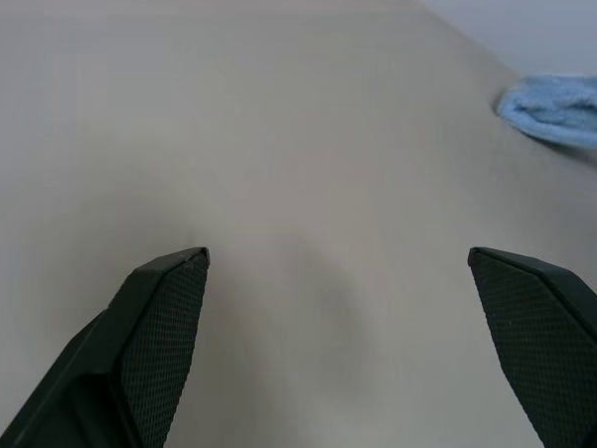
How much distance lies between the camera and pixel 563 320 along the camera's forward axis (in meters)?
0.066

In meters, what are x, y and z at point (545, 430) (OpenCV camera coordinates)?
(0.045, 0.038, 0.071)

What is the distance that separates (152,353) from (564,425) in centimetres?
7.2

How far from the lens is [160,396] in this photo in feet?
0.231

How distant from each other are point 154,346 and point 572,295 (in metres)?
0.074

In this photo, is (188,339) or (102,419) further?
(188,339)

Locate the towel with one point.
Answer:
[561,108]

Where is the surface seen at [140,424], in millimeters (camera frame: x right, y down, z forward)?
(-26, 33, 63)

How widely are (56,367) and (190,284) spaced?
33 mm

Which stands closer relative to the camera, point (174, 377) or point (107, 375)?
point (107, 375)

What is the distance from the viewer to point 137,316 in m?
0.065

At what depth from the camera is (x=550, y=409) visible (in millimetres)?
69

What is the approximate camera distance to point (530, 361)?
75 millimetres

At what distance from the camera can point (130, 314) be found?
2.56 inches

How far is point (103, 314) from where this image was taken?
0.216ft

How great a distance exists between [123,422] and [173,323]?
0.068 feet

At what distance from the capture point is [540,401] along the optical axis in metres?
0.072
